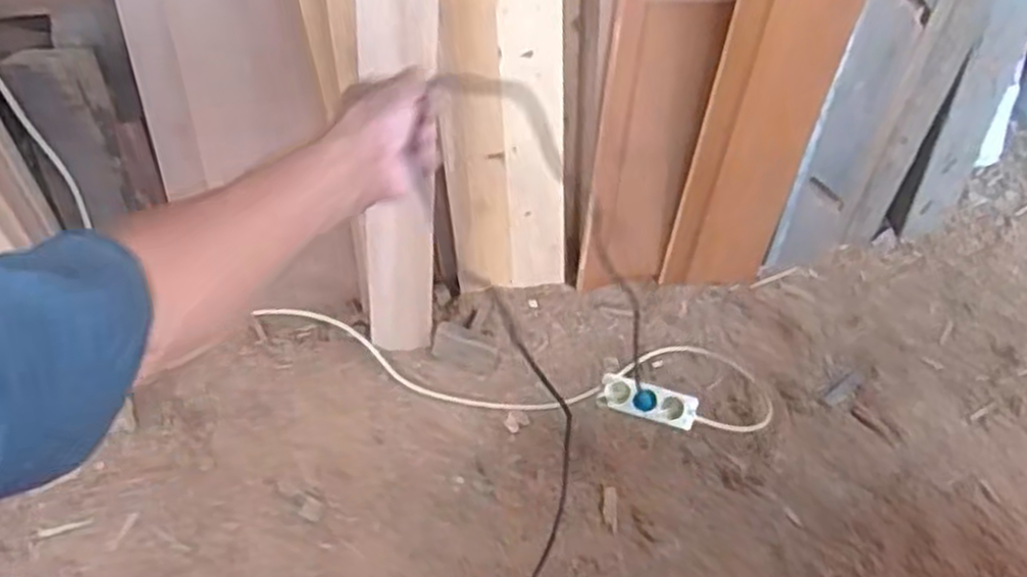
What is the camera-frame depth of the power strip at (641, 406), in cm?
133.2
